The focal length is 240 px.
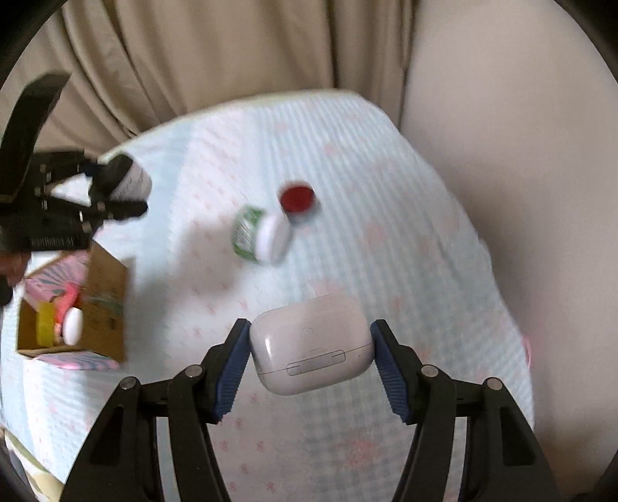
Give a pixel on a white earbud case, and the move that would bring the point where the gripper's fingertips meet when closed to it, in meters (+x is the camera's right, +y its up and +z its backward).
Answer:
(311, 353), offset (0.000, -0.004, 0.033)

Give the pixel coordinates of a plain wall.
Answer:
(522, 155)

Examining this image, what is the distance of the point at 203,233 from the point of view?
1.108 ft

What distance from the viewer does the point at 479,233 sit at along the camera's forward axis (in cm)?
44.3

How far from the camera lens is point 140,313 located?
0.914 feet

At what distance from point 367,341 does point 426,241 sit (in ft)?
0.84

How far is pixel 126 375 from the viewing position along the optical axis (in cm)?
23.1

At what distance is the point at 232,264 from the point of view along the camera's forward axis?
1.016 feet

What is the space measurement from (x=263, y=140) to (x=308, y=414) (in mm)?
480

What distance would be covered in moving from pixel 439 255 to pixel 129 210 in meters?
0.36

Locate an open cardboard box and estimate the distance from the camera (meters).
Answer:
[108,309], 0.239 meters

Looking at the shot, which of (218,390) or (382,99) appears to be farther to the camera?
(382,99)

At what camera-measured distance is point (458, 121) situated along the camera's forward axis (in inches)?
16.34

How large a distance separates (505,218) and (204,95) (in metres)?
0.86

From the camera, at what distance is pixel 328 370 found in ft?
0.31

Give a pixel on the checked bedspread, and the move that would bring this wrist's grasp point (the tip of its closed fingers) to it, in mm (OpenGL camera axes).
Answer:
(386, 251), offset (103, 48, -173)

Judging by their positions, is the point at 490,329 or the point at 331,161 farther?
the point at 331,161

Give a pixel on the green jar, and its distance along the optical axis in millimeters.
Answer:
(263, 236), 265 millimeters

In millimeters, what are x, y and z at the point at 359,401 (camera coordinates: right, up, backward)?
(55, -151, -217)

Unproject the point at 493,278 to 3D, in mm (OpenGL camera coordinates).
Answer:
(274, -27, -272)

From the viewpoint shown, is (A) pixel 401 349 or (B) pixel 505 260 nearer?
(A) pixel 401 349

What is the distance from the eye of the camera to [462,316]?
249 millimetres
